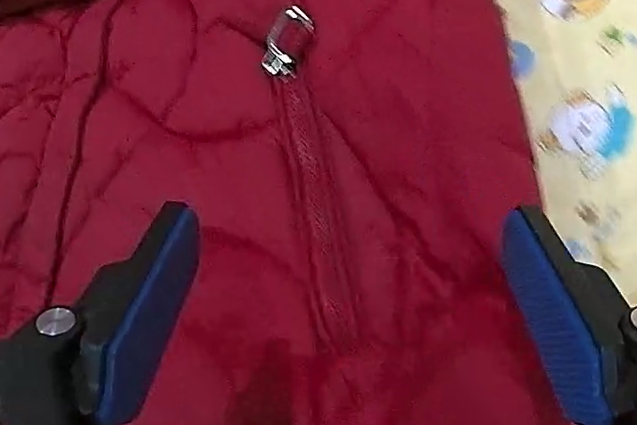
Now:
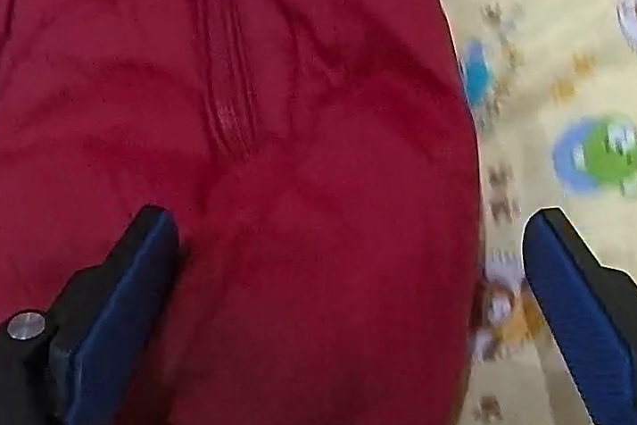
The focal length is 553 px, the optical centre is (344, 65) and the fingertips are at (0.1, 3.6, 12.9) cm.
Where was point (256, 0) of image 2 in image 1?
[356, 184]
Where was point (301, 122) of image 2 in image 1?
[410, 332]
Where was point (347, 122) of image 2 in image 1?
[456, 339]
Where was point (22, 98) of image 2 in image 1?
[101, 240]
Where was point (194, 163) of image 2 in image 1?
[301, 362]
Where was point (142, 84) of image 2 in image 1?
[237, 259]
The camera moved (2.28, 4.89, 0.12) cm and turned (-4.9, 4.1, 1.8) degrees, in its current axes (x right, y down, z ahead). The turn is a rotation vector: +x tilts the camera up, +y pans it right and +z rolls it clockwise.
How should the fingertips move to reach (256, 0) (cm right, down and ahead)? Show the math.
In image 1: (356, 184)
Lens distortion: small
With the camera's turn undone = (356, 184) rotated by (4.9, -4.1, -1.8) degrees = (319, 136)
Disparity in y = 136 − 0 = 136 px
Pixels from centre = 136 − 65 = 71 px
Depth = (focal length × move down − pixels from centre × move ahead) / disparity = (553 × 4.89 − 71 × 0.12) / 136 = (2704.17 − 8.52) / 136 = 2695.65 / 136 = 19.8 cm
Right of the camera = (x − centre x) × depth / focal length = (256 − 344) × 19.8 / 553 = -3.2 cm
Down from the camera = (y − centre y) × depth / focal length = (0 − 65) × 19.8 / 553 = -2.3 cm
Offset = (right, down, depth) − fingertips = (-3.2, -2.3, 19.8) − (0.1, 3.6, 12.9) = (-3.3, -5.9, 6.9) cm
Between the fingers? no
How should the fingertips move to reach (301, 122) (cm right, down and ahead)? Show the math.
In image 1: (410, 332)
Lens distortion: too large to triangulate
Depth ≈ 15.2 cm
Right of the camera = (x − centre x) × depth / focal length = (301 − 344) × 15.2 / 553 = -1.2 cm
Down from the camera = (y − centre y) × depth / focal length = (122 − 65) × 15.2 / 553 = 1.6 cm
Offset = (right, down, depth) − fingertips = (-1.2, 1.6, 15.2) − (0.1, 3.6, 12.9) = (-1.3, -2.0, 2.3) cm
Between the fingers? no
